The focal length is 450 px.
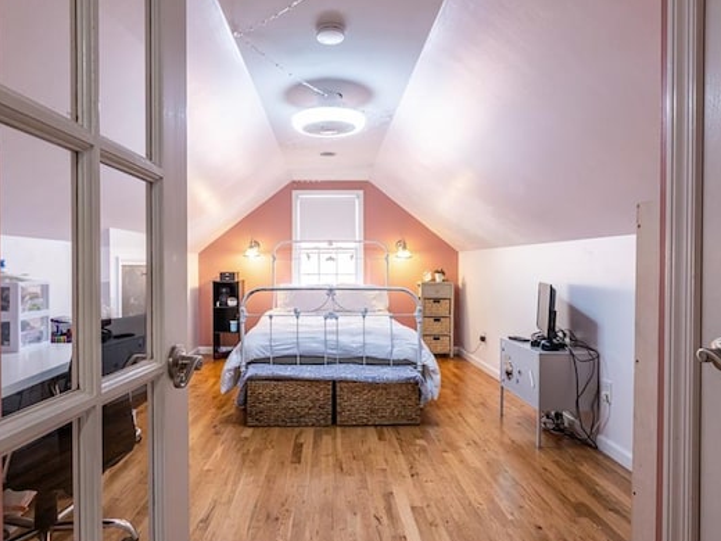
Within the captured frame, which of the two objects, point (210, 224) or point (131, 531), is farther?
point (210, 224)

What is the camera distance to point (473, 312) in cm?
535

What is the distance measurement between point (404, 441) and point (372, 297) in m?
2.80

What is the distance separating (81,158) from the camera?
0.52 m

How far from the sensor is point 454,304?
5.78m

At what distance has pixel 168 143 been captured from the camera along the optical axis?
73 centimetres

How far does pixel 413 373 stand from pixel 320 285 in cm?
254

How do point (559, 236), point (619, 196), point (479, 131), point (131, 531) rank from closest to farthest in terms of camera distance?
point (131, 531), point (619, 196), point (479, 131), point (559, 236)

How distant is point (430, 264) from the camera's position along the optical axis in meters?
5.92

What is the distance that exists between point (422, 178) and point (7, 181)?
3994 mm

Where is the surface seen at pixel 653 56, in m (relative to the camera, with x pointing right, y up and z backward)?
(0.98, 0.72, -1.59)

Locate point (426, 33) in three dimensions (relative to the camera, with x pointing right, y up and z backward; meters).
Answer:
(0.32, 1.18, -2.31)

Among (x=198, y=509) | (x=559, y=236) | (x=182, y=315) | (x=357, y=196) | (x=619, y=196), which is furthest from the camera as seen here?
(x=357, y=196)

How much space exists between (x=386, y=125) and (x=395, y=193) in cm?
181

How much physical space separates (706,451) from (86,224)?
3.59 ft

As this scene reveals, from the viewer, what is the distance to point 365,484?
2.27 metres

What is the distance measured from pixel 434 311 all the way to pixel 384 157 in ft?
6.45

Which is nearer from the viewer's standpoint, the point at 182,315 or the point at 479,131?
the point at 182,315

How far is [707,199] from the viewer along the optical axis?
0.87 metres

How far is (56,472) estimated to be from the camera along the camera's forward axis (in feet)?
1.68

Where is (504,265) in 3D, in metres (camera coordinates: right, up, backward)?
(1.40, 0.04, -4.52)

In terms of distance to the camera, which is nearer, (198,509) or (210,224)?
(198,509)

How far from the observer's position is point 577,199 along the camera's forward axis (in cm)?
269
